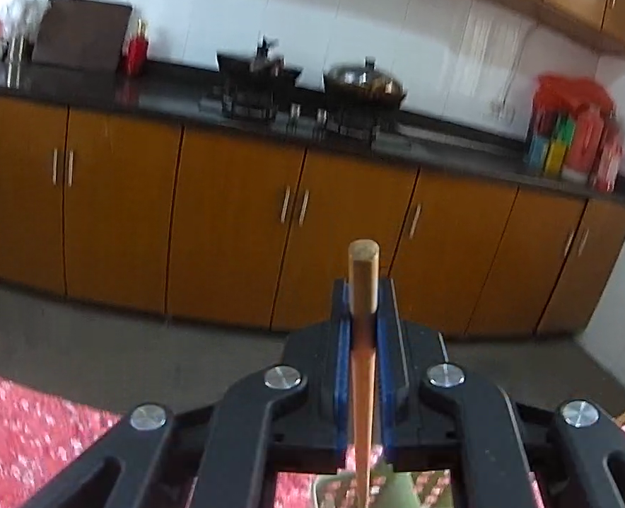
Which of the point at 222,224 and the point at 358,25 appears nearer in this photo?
the point at 222,224

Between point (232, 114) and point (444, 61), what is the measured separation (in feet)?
3.373

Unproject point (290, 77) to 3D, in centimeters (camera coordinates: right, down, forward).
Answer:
(-8.3, -58.2, 136.3)

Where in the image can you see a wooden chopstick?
(363, 284)

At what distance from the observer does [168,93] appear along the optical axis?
4.497ft

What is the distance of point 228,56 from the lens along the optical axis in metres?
1.309

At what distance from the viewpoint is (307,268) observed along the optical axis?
1.445 m

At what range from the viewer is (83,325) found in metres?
1.352

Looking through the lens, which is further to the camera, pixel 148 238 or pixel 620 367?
pixel 620 367

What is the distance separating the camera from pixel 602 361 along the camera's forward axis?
1712 millimetres

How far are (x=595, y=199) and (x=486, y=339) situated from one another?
77.6 centimetres

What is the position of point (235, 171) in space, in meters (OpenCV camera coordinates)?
(-0.232, -0.239, 1.261)

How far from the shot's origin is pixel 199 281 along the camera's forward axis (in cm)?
141.5

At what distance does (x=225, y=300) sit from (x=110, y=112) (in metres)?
0.709

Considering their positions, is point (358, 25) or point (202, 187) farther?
point (358, 25)

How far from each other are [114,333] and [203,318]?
1.062ft

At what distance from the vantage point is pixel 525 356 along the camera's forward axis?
173.6 cm

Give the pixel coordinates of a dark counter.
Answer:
(153, 93)

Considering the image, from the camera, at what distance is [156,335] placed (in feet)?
4.688
